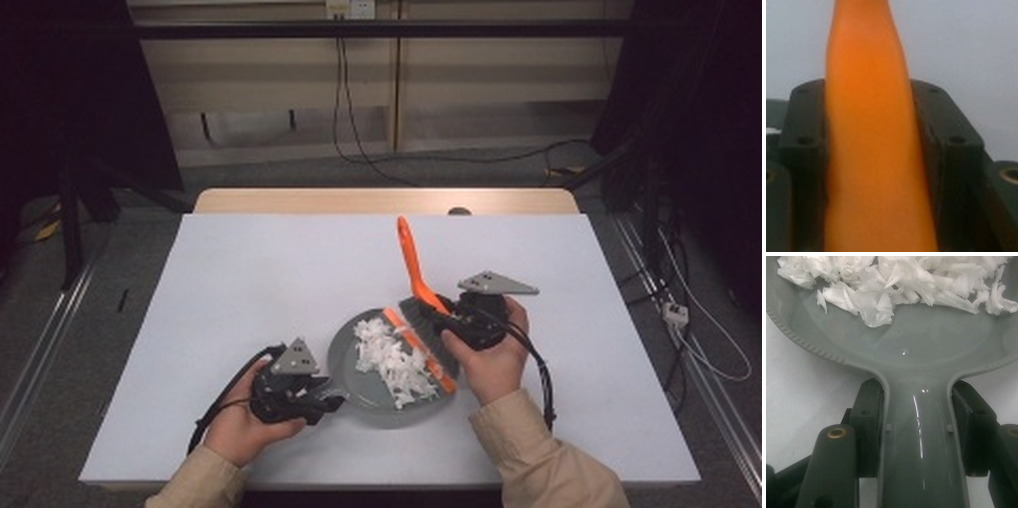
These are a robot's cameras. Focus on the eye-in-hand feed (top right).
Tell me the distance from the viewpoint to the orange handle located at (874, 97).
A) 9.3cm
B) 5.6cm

A

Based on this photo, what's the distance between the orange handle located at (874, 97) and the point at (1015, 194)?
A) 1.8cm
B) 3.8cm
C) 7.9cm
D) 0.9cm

B

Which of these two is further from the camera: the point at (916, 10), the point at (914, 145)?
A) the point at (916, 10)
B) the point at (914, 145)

A

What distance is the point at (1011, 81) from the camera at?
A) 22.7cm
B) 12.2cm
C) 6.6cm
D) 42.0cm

A

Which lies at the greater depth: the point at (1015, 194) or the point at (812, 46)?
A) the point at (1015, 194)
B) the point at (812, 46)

B

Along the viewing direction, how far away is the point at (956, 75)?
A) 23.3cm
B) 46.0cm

A

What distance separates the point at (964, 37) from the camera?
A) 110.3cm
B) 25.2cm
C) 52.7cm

B

